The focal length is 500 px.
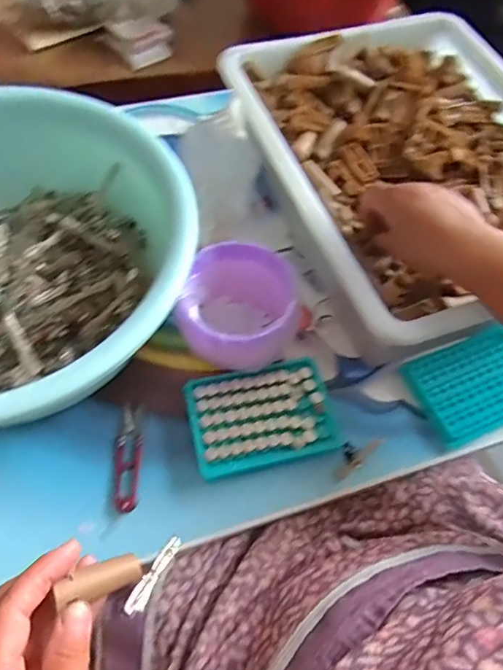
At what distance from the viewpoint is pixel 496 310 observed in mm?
400

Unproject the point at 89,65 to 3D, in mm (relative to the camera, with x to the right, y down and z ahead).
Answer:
(-249, -415, 774)

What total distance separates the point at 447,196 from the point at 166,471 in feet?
1.144

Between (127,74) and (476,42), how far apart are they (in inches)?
19.45

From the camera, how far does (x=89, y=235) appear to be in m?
0.528

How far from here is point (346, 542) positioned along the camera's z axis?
459 mm

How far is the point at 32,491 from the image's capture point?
436 mm

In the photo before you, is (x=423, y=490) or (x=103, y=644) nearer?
(x=103, y=644)

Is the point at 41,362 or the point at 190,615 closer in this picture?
the point at 190,615

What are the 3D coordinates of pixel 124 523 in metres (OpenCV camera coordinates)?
(-0.111, 0.165, 0.434)

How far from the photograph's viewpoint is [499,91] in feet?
1.929

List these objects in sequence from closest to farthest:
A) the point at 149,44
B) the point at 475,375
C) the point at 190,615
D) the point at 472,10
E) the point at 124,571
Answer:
the point at 124,571, the point at 190,615, the point at 475,375, the point at 149,44, the point at 472,10

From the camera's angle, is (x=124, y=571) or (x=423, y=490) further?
(x=423, y=490)

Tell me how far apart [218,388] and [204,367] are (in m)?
0.042

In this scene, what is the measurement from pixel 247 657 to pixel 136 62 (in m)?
0.796

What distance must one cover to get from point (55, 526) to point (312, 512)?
0.231 metres

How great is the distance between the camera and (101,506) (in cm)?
43.5

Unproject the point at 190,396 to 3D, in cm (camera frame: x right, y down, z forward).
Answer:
(-5.8, 5.8, 47.6)

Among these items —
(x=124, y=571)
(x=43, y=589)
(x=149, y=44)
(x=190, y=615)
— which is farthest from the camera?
(x=149, y=44)

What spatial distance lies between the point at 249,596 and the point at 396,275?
31.5cm

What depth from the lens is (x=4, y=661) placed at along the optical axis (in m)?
0.234

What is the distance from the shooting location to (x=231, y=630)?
14.97 inches

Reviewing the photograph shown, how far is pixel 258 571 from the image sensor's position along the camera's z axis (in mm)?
418
